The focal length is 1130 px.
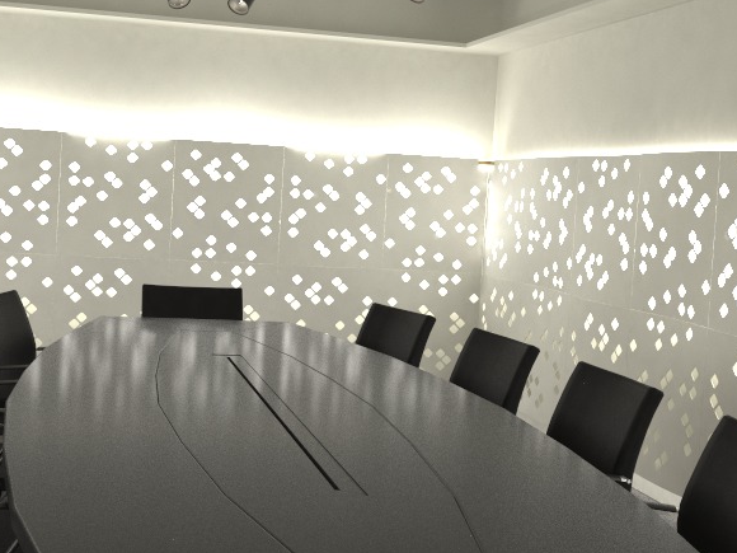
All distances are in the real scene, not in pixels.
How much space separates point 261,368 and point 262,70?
3.29m

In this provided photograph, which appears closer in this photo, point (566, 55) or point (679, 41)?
point (679, 41)

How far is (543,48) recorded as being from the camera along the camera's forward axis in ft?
19.5

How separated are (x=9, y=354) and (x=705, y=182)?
2.60 m

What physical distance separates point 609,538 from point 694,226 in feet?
8.87

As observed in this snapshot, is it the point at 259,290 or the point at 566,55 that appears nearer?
the point at 566,55

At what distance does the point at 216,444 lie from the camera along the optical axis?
7.49ft

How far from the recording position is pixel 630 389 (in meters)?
2.84

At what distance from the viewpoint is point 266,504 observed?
1.88 meters

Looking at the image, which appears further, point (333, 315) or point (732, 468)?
point (333, 315)

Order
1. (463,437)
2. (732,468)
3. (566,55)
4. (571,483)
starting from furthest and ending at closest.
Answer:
(566,55), (463,437), (732,468), (571,483)

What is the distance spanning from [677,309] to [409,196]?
7.25ft

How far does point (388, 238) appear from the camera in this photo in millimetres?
6347

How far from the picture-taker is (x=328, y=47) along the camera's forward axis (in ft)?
20.7

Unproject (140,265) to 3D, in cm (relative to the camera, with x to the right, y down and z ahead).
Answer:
(-122, -6, 600)

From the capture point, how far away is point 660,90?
4.74 meters

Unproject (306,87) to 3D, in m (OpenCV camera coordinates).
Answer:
(-0.35, -1.07, 6.30)

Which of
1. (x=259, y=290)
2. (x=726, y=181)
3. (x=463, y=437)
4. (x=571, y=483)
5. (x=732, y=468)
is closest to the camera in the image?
(x=571, y=483)

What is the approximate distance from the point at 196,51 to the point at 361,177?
3.76 ft

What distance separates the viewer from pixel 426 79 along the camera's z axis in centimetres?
647

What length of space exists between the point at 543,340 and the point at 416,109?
5.14 ft

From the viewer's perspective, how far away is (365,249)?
20.7 ft

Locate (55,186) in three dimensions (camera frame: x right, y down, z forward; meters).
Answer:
(-1.65, -0.47, 5.86)
